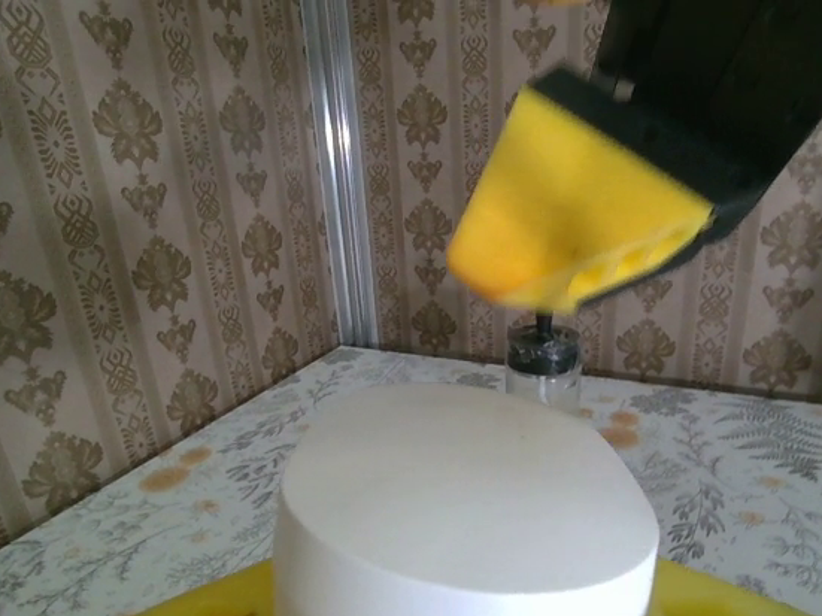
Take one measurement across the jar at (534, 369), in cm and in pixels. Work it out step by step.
Real size ≈ 6.2 cm
Opposite edges: (506, 369), (581, 369)
Apparent size = 581 - 506 = 75 px
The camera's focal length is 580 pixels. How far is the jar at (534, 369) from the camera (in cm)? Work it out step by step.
Distance = focal length * real size / apparent size = 580 * 6.2 / 75 = 47.9 cm
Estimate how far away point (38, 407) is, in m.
0.462
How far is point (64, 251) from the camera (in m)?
0.468
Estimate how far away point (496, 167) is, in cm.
13.5
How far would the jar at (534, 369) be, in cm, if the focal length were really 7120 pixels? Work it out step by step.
Distance = focal length * real size / apparent size = 7120 * 6.2 / 75 = 588.6 cm
